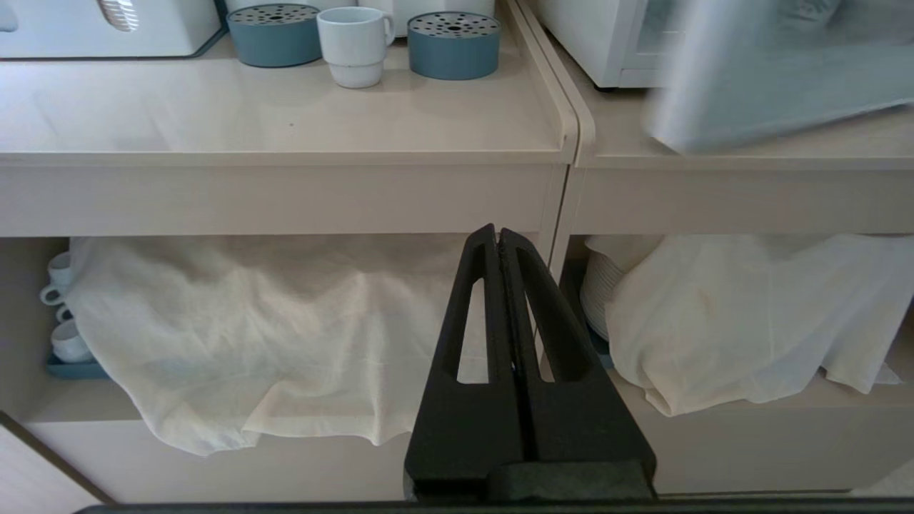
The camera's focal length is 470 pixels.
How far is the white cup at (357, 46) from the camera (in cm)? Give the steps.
Physical size ≈ 7.9 cm
Edge pixels: (322, 51), (391, 42)
Apparent size = √((391 − 322)² + (51 − 42)²) = 70 px
Distance from the camera = focal length × physical size / apparent size = 470 × 7.9 / 70 = 53.0 cm
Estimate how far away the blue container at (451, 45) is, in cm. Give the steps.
Physical size ≈ 10.9 cm
Edge pixels: (408, 45), (498, 45)
Apparent size = 498 − 408 = 90 px
Distance from the camera = focal length × physical size / apparent size = 470 × 10.9 / 90 = 56.9 cm
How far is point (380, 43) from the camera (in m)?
0.524
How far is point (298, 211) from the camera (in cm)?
48.0
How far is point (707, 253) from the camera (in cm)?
68.0
